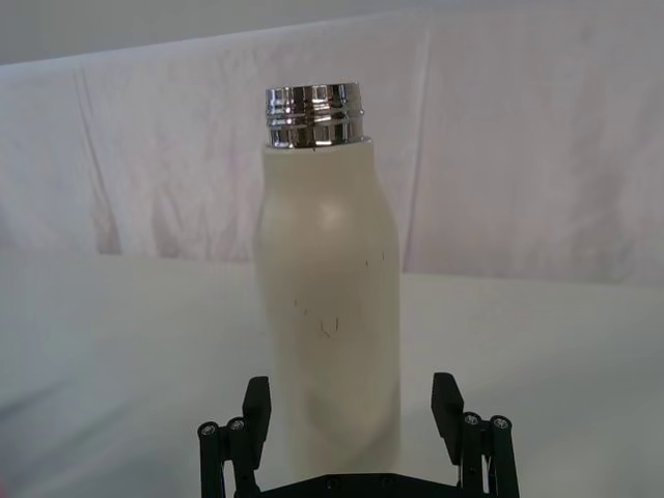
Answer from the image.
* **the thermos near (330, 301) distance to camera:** 6 in.
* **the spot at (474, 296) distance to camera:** 18 in.
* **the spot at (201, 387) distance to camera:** 14 in.
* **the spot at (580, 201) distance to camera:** 19 in.
